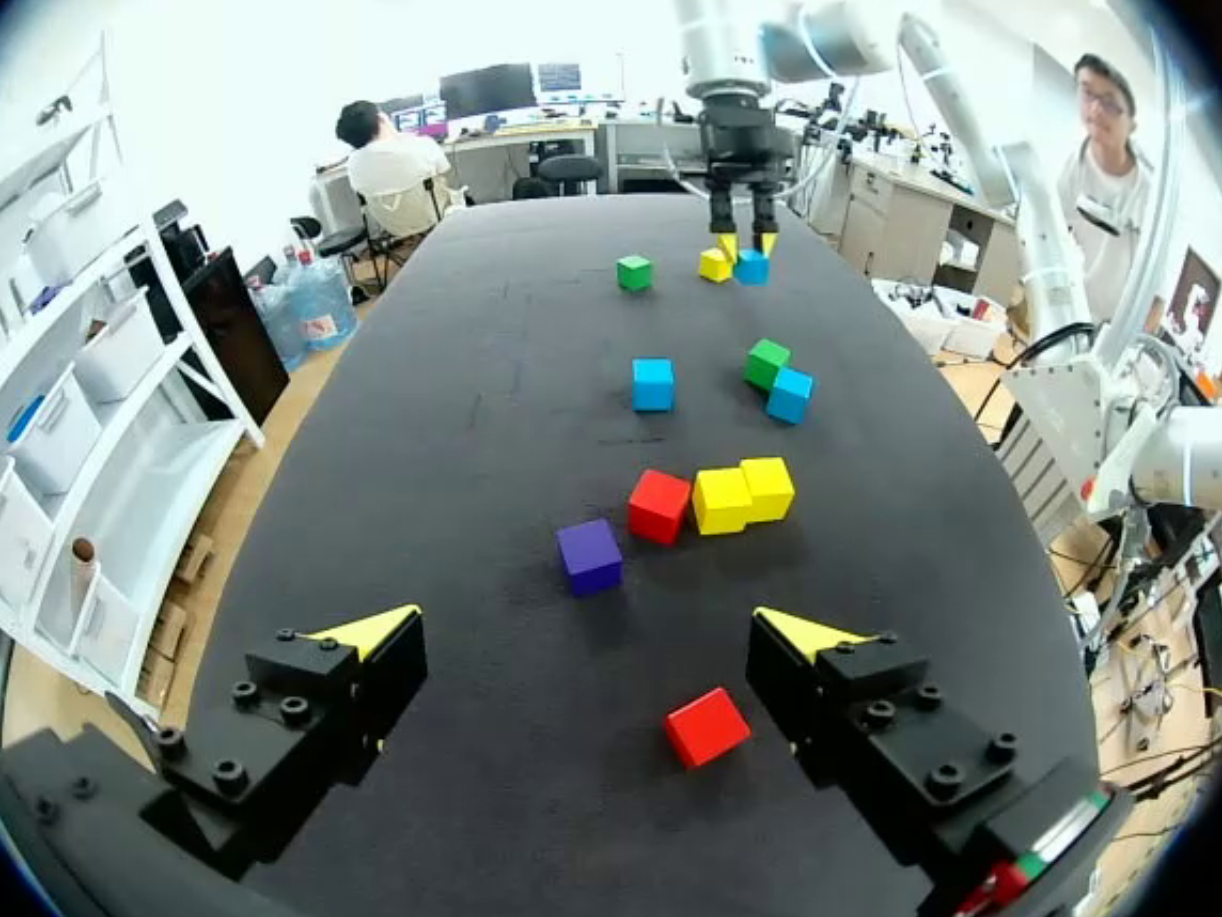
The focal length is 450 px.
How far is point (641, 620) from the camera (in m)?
0.245
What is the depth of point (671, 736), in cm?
18.8
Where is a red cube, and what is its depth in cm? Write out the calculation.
Location: (661, 494)
Edges: (646, 538), (667, 475)
Apparent size = √((667 − 646)² + (538 − 475)²) = 66 px
True size ≈ 4.1 cm
Depth = focal length × true size ÷ apparent size = 450 × 4.1 ÷ 66 = 28.0 cm
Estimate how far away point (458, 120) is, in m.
2.219
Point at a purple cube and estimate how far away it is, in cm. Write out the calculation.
Location: (590, 552)
Edges: (582, 525), (600, 589)
Apparent size = √((600 − 582)² + (589 − 525)²) = 66 px
True size ≈ 3.9 cm
Depth = focal length × true size ÷ apparent size = 450 × 3.9 ÷ 66 = 26.6 cm
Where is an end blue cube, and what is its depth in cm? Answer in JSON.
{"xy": [750, 270], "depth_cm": 43.8}
